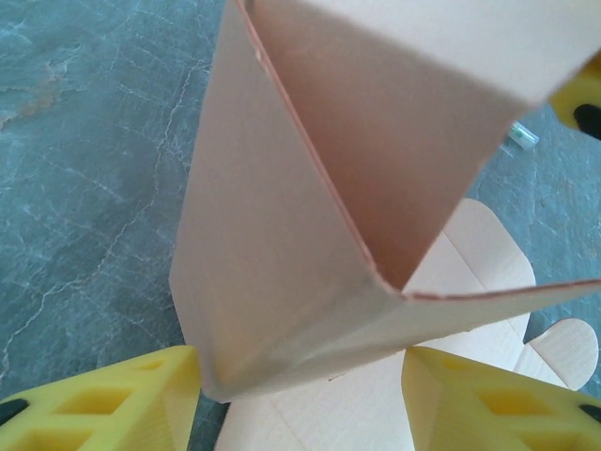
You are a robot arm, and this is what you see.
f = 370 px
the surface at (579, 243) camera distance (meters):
0.29
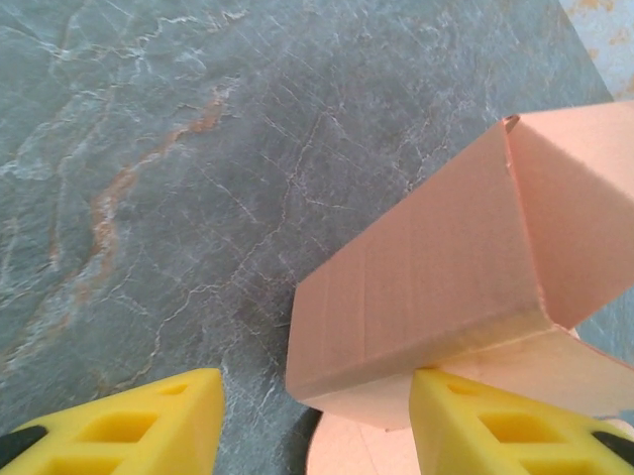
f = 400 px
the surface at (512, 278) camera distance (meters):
0.07
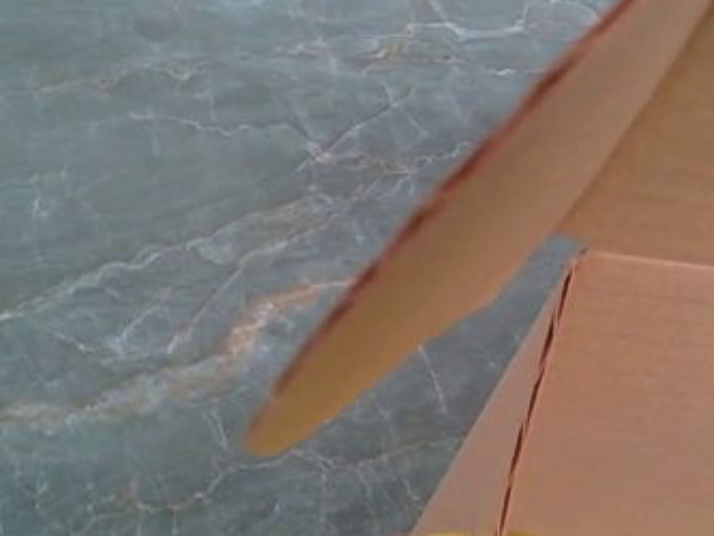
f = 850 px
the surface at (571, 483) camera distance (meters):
0.12
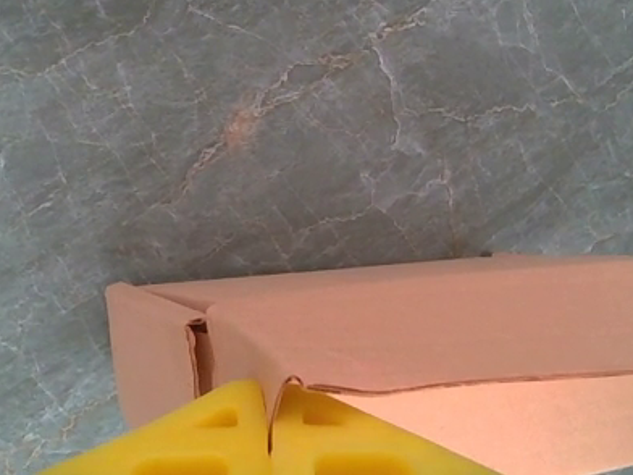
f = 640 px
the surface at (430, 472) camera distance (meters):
0.07
